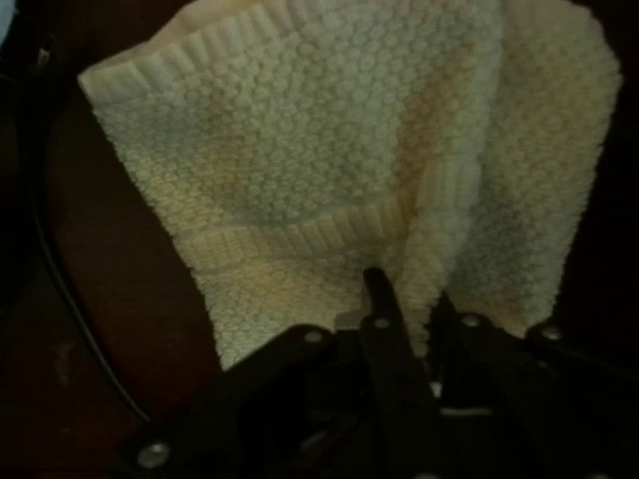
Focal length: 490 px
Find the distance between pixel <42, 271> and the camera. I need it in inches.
Approximately 7.7 inches.
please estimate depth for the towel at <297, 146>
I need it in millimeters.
Approximately 153 millimeters.
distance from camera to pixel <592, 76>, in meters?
Approximately 0.139 meters.
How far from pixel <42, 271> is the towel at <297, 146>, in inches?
Approximately 4.8 inches.
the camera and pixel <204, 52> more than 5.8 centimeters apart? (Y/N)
Y.
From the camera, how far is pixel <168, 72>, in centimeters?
Approximately 14.4 centimeters.
